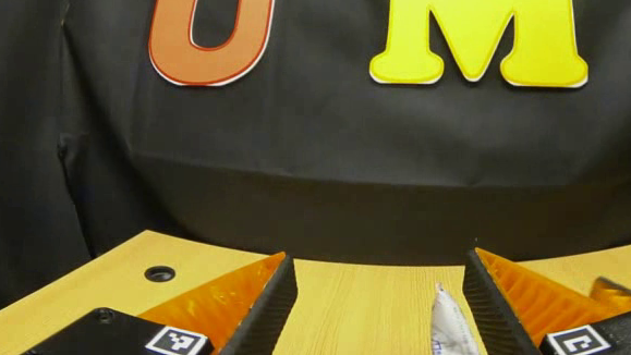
The point at (498, 303) is at a depth of 0.10m.
The point at (459, 47) is at a depth of 0.42m.
The point at (628, 159) is at a depth of 0.39m.
